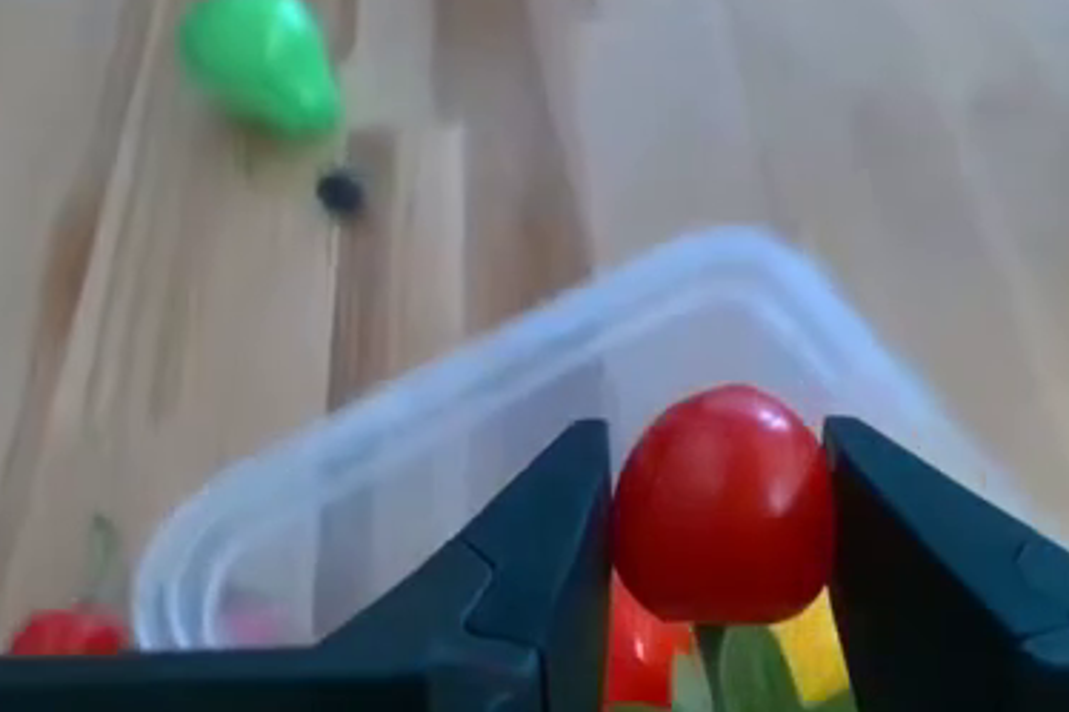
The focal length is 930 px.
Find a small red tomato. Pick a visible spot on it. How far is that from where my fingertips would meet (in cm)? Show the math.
Where the fingertips would meet: pixel (725, 463), depth ≈ 10.9 cm
Small red tomato: pixel (724, 510), depth ≈ 9.4 cm
Forward = object depth − fingertip depth = 9.4 − 10.9 = -1.5 cm
Right of the fingertips ≈ -0.2 cm
Down from the fingertips ≈ 0.2 cm
Distance = √(forward² + right² + down²) = √((-1.5)² + (-0.2)² + 0.2²) = 1.5 cm
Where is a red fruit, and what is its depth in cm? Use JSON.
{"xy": [64, 630], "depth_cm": 23.5}
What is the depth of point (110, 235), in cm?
32.7
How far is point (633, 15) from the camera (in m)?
0.382
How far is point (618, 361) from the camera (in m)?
0.295
